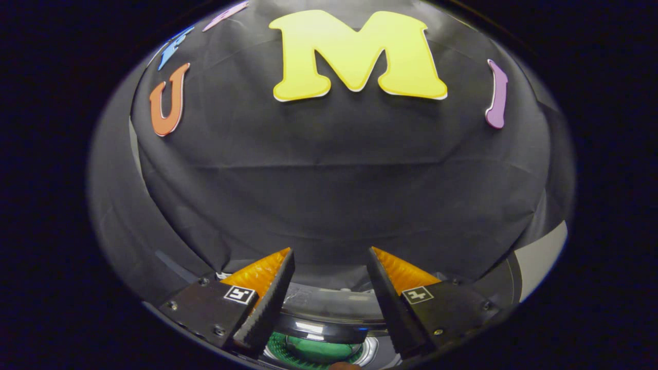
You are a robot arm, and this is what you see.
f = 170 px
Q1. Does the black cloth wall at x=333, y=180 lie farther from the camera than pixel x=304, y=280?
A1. no

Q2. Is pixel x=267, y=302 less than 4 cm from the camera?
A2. no

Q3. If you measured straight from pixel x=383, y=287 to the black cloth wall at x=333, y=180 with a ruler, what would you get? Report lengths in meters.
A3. Estimated: 0.338 m.

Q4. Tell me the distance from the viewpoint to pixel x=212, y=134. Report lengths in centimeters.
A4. The depth is 34.7 cm.

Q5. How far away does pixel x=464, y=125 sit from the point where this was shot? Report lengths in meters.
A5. About 0.287 m from the camera.

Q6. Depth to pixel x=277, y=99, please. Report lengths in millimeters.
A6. 295 mm from the camera.

